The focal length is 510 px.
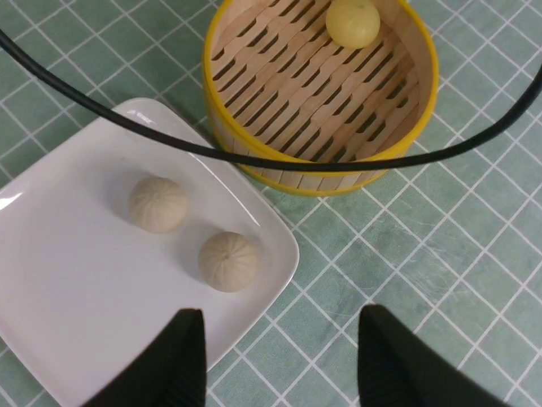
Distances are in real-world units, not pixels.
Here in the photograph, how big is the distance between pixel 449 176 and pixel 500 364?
187 millimetres

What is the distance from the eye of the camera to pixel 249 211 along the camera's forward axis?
1.596ft

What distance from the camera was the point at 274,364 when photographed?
450mm

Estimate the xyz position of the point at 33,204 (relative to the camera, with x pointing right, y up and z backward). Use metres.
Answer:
(-0.220, -0.001, -0.472)

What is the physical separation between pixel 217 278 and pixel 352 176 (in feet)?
0.505

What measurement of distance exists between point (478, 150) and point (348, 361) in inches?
10.32

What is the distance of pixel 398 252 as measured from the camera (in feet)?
1.633

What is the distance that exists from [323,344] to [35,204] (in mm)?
294

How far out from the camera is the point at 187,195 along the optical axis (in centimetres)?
48.3

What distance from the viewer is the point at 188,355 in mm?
95

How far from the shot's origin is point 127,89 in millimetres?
529

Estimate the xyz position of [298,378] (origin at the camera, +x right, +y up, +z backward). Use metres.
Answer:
(0.024, -0.153, -0.448)

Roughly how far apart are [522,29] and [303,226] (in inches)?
14.23

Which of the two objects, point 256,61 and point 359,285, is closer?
point 359,285

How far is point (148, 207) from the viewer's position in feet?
1.465

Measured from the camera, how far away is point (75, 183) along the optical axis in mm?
484

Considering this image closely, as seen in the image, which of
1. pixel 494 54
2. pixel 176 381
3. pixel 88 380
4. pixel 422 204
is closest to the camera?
pixel 176 381

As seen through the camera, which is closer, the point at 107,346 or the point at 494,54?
the point at 107,346

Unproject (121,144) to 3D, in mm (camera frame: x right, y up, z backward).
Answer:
(-147, 58, -501)

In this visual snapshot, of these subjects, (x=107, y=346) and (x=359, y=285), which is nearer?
(x=107, y=346)

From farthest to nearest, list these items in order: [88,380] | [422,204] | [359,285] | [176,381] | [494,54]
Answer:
[494,54] → [422,204] → [359,285] → [88,380] → [176,381]

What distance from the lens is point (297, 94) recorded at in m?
0.516

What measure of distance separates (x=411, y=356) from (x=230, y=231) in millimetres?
372
